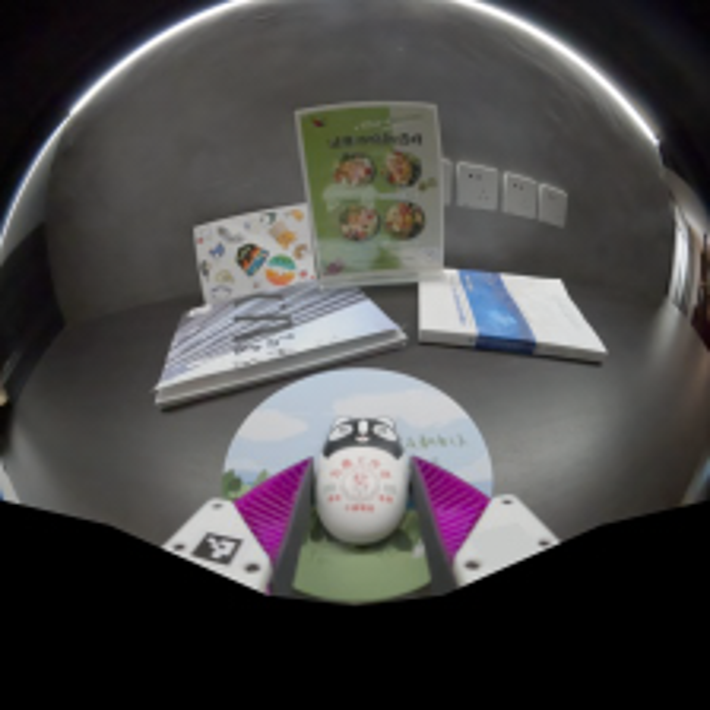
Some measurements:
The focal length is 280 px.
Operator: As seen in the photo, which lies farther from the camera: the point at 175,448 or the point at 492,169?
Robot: The point at 492,169.
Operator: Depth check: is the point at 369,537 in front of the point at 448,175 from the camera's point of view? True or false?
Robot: True.
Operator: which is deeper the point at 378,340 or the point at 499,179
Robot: The point at 499,179.
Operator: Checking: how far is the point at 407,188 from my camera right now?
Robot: ~367 mm.
